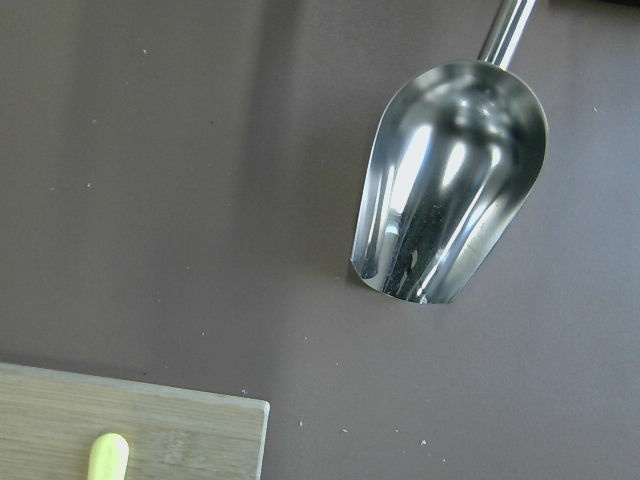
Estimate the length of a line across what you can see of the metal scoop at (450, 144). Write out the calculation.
Real size ≈ 9.6 cm
Edges: (378, 125), (540, 169)
Size in the image = √((540 − 378)² + (169 − 125)²) = 168 px
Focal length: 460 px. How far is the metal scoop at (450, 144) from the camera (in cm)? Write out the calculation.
Distance from the camera = focal length × real size / size in the image = 460 × 9.6 / 168 = 26.3 cm
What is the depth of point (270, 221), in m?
0.31
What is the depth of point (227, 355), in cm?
30.5
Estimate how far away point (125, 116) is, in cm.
30.7
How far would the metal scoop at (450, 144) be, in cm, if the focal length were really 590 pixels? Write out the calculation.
Distance from the camera = focal length × real size / size in the image = 590 × 9.6 / 168 = 33.7 cm
